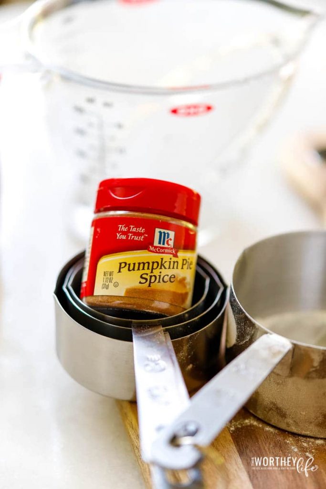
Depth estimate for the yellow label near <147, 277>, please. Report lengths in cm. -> 41.7 centimetres
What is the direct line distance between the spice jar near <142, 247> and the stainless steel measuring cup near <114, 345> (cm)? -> 4.8 centimetres
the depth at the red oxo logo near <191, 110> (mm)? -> 513 millimetres
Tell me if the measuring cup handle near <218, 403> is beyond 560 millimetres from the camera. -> no
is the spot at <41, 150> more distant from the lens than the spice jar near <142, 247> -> yes
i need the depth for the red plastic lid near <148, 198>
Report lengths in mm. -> 418 millimetres
